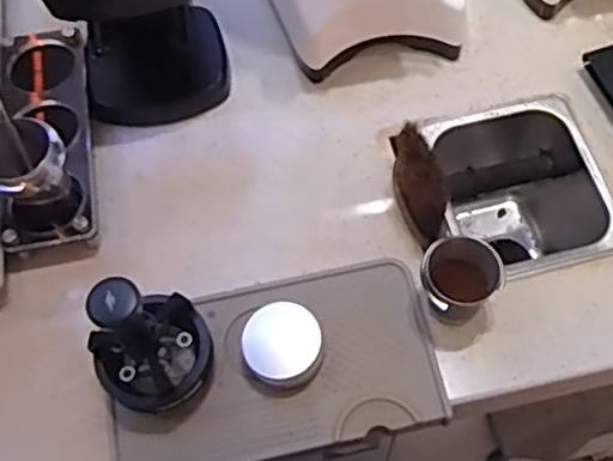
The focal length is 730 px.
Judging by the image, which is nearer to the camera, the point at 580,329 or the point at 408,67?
the point at 580,329

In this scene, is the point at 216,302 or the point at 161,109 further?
the point at 161,109

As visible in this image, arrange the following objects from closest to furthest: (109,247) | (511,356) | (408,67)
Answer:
(511,356), (109,247), (408,67)

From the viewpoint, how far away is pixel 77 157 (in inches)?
25.65

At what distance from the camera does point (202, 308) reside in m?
0.612

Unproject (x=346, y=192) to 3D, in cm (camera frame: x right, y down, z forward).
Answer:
(3.7, -3.6, 67.1)

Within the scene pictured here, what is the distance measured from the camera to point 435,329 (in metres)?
0.601

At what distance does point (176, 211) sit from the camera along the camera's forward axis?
67.5cm

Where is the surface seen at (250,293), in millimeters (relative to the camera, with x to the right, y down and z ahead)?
(-47, 54, 621)

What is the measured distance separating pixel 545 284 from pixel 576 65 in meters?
0.238

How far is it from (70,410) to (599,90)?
55.3cm

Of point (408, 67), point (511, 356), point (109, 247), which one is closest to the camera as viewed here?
point (511, 356)

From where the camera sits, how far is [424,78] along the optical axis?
715 mm

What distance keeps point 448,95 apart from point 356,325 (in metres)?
0.254

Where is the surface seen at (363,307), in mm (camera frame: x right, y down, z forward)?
(48, 64, 610)

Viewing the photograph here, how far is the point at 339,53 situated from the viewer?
2.328 ft

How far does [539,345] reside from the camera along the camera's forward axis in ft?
1.950

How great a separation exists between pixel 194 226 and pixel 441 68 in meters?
0.289

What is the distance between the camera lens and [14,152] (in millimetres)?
593

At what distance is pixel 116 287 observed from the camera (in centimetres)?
47.5

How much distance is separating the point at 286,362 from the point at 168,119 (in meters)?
0.272

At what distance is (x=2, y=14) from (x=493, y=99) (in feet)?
1.618
